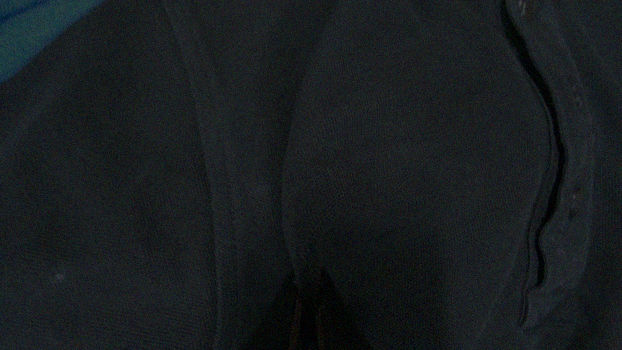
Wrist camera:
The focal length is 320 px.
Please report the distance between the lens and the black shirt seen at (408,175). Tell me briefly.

Maybe 119 mm.

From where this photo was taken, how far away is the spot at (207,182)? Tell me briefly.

Around 114 mm.

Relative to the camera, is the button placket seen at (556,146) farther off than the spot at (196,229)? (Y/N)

Y

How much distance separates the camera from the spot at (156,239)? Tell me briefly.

106 mm from the camera.

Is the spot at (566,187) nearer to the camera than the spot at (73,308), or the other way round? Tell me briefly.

The spot at (73,308) is closest.

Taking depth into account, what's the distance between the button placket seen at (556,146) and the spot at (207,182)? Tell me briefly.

About 152 mm, straight-line.

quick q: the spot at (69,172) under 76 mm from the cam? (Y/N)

N

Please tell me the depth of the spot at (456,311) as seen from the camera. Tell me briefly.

I'd estimate 112 mm.

